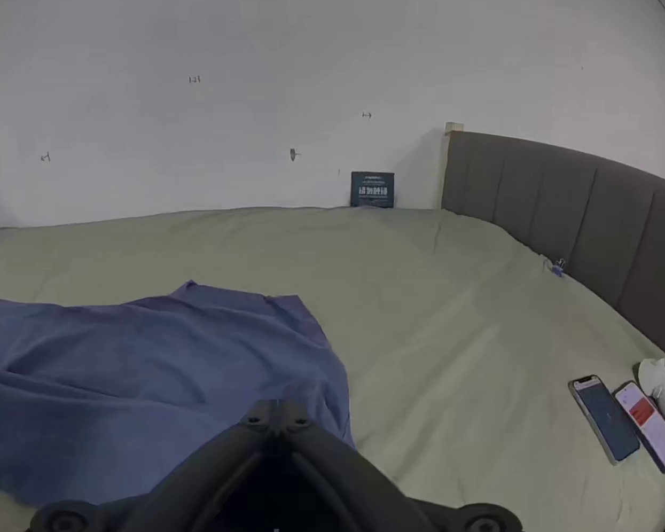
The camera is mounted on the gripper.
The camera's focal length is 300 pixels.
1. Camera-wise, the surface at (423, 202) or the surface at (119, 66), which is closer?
The surface at (119, 66).
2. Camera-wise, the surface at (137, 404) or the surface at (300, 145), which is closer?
The surface at (137, 404).
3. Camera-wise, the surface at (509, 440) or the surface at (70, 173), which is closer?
The surface at (509, 440).
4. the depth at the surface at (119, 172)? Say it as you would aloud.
Thirty-four inches.
